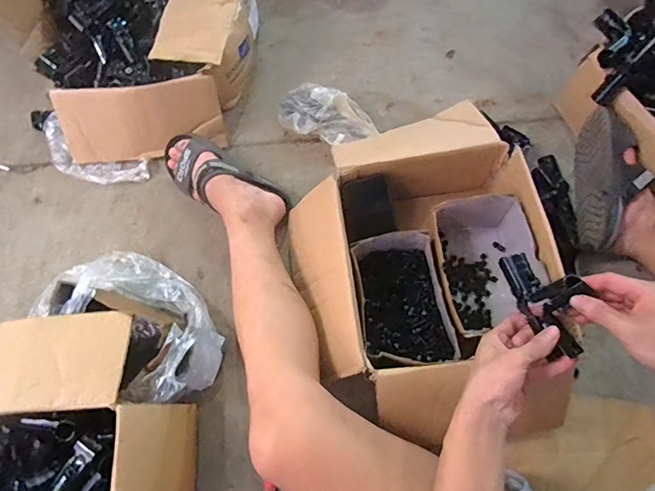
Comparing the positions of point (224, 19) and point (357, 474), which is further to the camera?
point (224, 19)

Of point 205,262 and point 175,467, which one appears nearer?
point 175,467

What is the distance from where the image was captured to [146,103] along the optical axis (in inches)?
30.95

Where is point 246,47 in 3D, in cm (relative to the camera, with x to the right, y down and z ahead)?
(-16.0, -39.1, 84.6)

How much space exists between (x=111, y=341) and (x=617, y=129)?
0.858 m

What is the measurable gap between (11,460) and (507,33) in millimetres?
1167

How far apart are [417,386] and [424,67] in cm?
69.2

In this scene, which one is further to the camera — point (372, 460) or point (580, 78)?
point (580, 78)

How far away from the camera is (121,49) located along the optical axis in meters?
0.834

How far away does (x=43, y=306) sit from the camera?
2.139 ft

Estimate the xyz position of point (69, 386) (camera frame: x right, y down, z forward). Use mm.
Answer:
(-349, 191, 580)

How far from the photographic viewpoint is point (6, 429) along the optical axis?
57.2cm

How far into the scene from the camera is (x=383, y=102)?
90.0 centimetres

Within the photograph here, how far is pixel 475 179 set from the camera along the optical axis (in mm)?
714

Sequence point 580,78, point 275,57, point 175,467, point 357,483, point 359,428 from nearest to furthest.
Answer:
point 357,483 < point 359,428 < point 175,467 < point 580,78 < point 275,57

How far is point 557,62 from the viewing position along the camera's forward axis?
2.972 feet

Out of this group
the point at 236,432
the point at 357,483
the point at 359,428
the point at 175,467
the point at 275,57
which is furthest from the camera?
the point at 275,57

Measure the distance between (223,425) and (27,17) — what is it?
2.694 feet

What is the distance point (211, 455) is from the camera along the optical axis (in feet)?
2.126

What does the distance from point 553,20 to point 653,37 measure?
0.329 metres

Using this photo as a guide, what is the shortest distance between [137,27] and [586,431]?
1059 millimetres

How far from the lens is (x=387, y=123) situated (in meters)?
0.870

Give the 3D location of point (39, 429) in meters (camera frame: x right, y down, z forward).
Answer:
(-0.386, 0.247, 0.574)
